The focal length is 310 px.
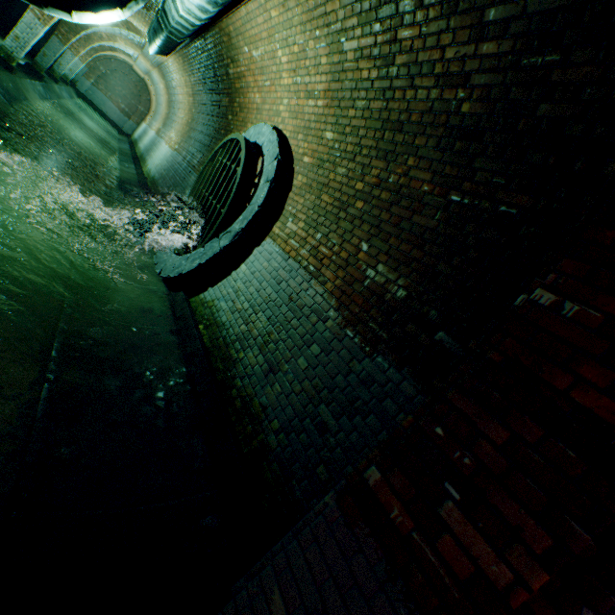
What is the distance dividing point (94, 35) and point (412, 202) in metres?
22.9

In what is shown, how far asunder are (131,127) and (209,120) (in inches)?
926

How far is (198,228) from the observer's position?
19.1ft

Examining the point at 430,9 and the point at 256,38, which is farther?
the point at 256,38

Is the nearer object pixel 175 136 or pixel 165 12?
pixel 165 12

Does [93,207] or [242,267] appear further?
[93,207]

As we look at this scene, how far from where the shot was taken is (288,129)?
5168mm

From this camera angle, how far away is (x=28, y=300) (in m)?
3.39

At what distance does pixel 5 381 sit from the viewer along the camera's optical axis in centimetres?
249

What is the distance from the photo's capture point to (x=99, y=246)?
5.53 metres

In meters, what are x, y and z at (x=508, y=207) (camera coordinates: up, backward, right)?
(0.74, -2.25, 1.47)

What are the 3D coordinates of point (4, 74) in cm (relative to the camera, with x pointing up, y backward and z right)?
(674, -890, -877)

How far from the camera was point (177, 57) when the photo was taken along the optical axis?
437 inches

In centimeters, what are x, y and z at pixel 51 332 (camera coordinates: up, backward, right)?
(-27, -327, -272)

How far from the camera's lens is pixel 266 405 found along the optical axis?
3.04 meters

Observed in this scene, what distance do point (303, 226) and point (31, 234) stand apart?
12.9 feet

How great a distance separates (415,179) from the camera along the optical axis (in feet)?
9.70

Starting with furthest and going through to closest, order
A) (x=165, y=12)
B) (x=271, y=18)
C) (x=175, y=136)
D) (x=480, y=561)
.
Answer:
(x=175, y=136) > (x=165, y=12) > (x=271, y=18) > (x=480, y=561)

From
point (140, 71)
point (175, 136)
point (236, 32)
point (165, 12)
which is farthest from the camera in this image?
point (140, 71)

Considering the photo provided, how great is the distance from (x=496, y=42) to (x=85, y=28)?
1825 cm

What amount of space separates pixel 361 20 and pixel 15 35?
1240 cm

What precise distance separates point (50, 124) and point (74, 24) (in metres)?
6.05

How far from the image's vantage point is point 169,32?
592 cm
